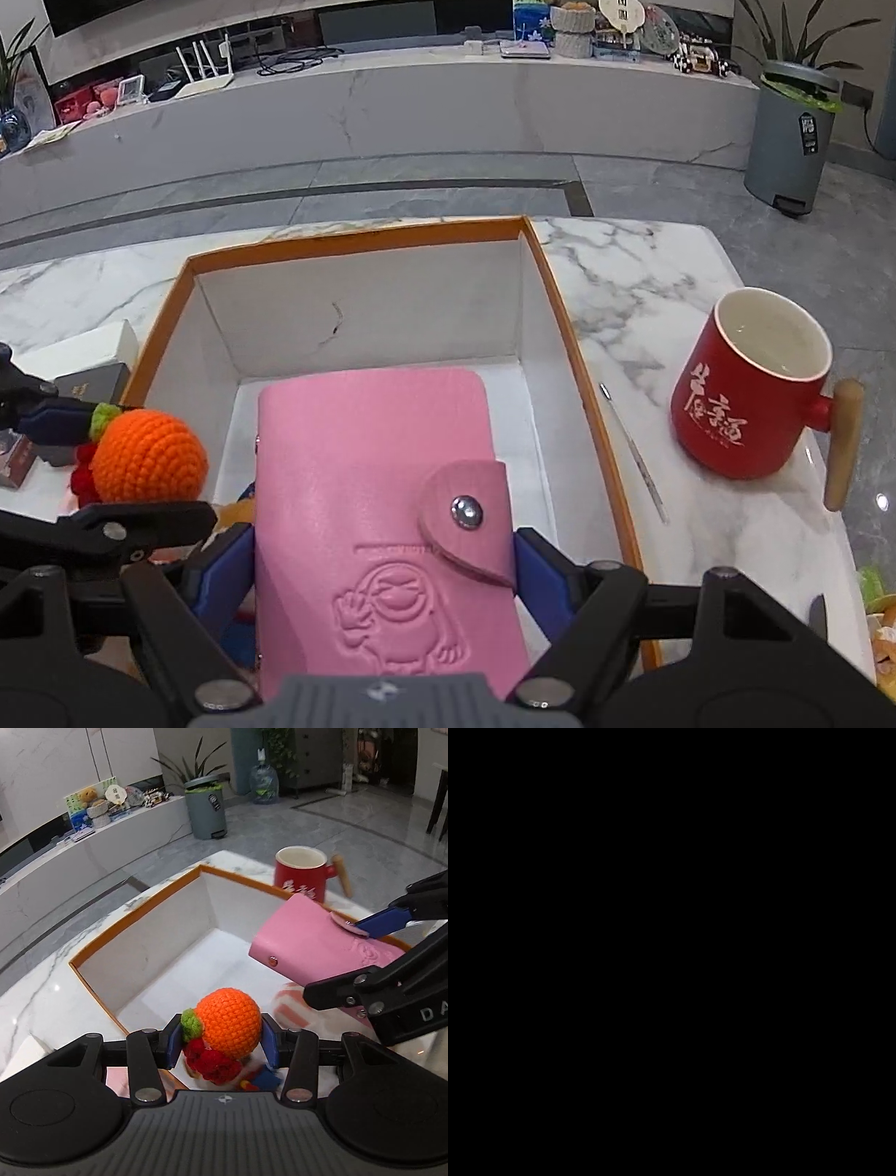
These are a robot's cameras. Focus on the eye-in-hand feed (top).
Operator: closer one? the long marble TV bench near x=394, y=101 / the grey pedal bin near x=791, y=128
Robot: grey pedal bin
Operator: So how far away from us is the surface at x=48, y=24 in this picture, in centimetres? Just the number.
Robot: 140.2
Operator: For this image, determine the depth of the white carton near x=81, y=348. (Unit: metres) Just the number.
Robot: 0.407
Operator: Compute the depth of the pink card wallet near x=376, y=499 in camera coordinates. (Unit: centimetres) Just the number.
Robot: 13.1
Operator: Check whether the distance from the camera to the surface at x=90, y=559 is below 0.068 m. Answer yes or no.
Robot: No
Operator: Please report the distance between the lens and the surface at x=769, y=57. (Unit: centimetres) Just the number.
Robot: 135.5
